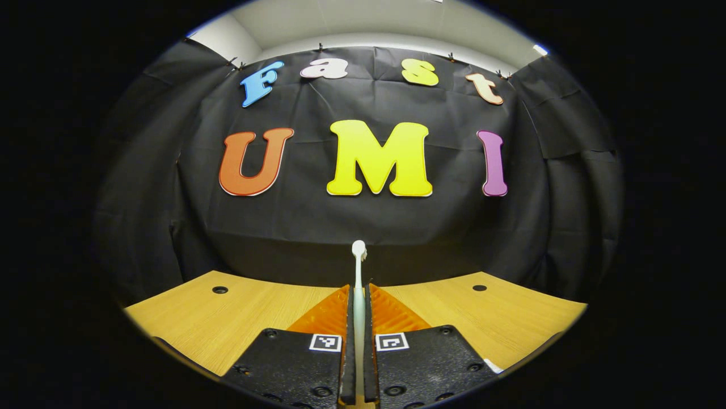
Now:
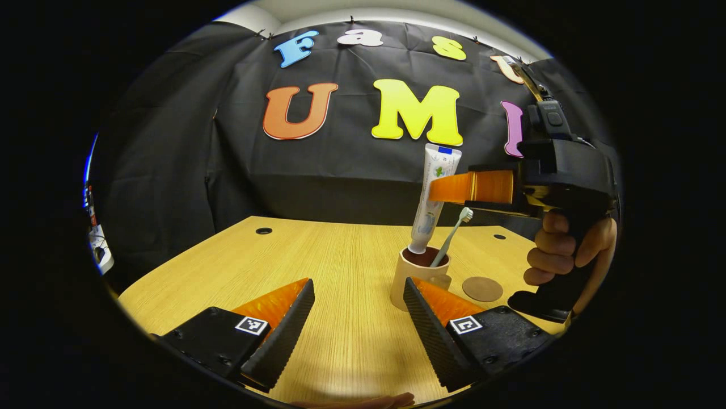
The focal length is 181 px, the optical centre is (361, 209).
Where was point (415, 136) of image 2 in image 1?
[376, 190]
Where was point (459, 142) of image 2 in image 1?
[428, 191]
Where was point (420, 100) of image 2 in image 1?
[381, 144]
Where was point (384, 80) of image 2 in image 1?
[342, 122]
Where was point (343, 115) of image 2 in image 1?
[297, 167]
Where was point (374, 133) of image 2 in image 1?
[330, 189]
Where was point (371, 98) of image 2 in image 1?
[327, 145]
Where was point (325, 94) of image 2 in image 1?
[280, 141]
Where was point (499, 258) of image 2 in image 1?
[474, 323]
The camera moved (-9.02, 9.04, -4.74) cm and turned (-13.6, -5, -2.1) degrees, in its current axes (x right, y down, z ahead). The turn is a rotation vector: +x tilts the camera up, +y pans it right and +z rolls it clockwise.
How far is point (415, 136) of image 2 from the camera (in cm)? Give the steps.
Match in image 1: (376, 190)
Lens distortion: too large to triangulate
Depth: about 56.2 cm
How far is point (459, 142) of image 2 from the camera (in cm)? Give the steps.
Match in image 1: (428, 191)
Lens distortion: too large to triangulate
Depth: about 56.5 cm
